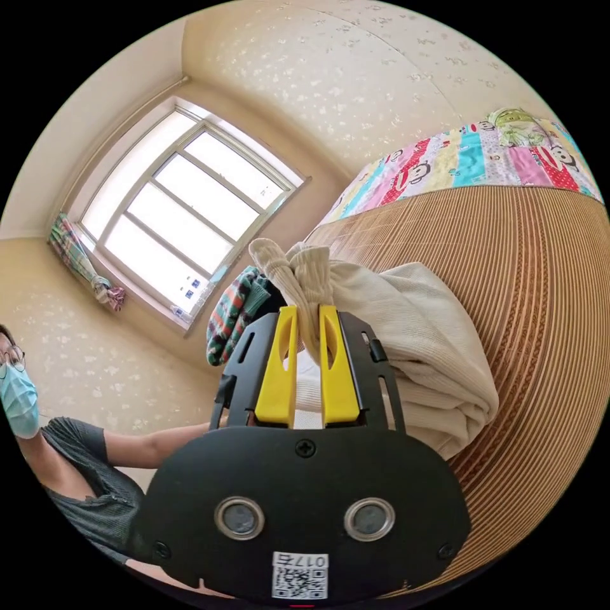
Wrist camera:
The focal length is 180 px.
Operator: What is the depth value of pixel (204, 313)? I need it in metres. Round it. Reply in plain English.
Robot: About 1.5 m.
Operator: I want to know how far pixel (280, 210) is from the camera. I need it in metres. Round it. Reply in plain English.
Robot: Maybe 1.5 m.
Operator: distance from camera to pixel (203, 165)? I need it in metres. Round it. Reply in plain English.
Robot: Roughly 1.3 m from the viewpoint.
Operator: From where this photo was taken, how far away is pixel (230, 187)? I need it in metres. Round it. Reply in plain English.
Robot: 1.5 m from the camera.
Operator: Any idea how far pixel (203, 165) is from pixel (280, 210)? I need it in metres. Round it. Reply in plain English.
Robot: It's about 1.0 m.
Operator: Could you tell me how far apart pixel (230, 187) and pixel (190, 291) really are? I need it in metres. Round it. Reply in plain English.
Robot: I get 1.1 m.
